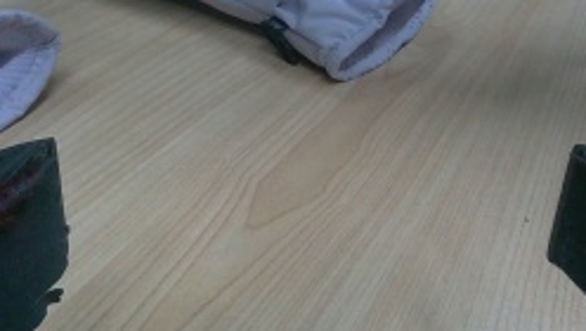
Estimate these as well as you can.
Quick sanity check: the spot at (438,15) more than 500mm out from the camera? Return JSON.
Answer:
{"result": false}
Identify whichever of the spot at (551,315) and the spot at (386,169) lies farther from the camera. Return JSON.
Answer:
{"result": "spot at (386,169)"}
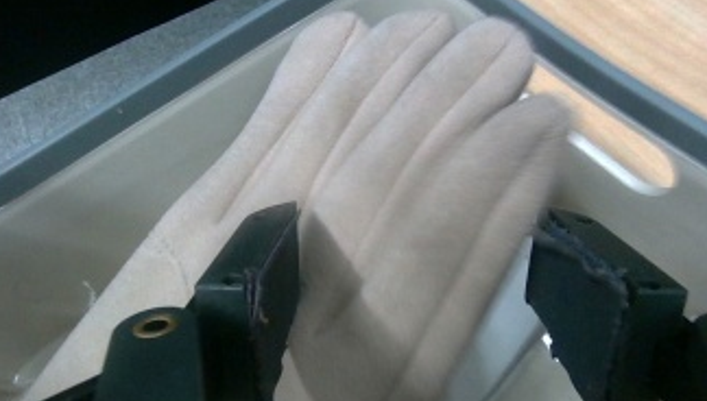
Quick sanity check: the spot at (435,70) more than 200mm out from the camera? Return JSON.
Answer:
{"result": false}
Identify whichever of the spot at (330,155) and the spot at (247,29) lies farther from the camera. Return JSON.
Answer:
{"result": "spot at (247,29)"}
